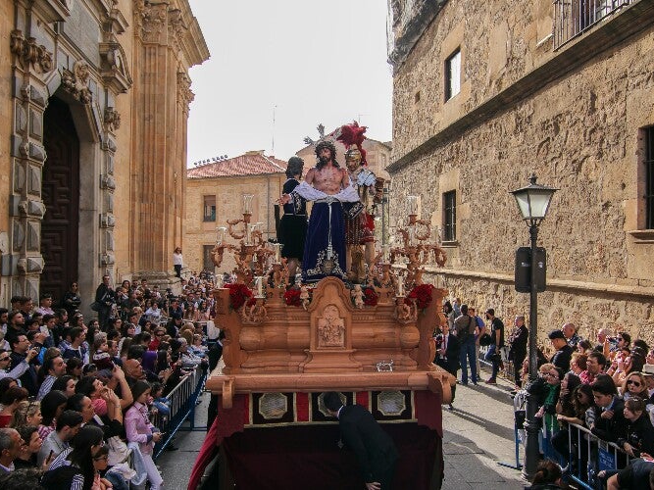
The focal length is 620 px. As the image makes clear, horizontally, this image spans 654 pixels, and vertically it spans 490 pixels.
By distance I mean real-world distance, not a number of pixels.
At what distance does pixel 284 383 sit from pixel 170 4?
18.3m

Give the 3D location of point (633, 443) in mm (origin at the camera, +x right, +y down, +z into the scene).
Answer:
(2667, 1727, 5406)

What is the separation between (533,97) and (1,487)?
12.3 m

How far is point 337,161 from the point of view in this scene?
23.5ft

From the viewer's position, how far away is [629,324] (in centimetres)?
976

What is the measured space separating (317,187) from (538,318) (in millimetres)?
7506

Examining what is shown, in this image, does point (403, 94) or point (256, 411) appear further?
point (403, 94)

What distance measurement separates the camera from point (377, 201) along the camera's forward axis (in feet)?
23.7

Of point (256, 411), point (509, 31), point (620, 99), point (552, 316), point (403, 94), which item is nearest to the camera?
point (256, 411)

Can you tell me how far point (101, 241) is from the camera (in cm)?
1432

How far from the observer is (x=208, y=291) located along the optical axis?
66.9 feet

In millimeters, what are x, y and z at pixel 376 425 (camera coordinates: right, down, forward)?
(436, 1610, 5486)

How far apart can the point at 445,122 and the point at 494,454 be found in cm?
1250

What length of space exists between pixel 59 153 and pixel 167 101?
670 centimetres

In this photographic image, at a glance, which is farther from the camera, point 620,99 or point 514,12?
point 514,12

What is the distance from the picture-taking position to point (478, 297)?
16059 millimetres

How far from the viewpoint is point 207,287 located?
71.0 feet

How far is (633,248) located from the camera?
9.72 m

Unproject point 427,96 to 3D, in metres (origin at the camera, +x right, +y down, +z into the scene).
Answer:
(3.41, -5.07, 21.07)

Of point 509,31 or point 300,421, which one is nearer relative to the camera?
point 300,421

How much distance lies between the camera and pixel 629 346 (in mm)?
8822

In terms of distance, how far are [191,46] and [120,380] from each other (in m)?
21.9

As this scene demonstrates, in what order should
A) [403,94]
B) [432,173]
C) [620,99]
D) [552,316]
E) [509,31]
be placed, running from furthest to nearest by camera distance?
[403,94], [432,173], [509,31], [552,316], [620,99]
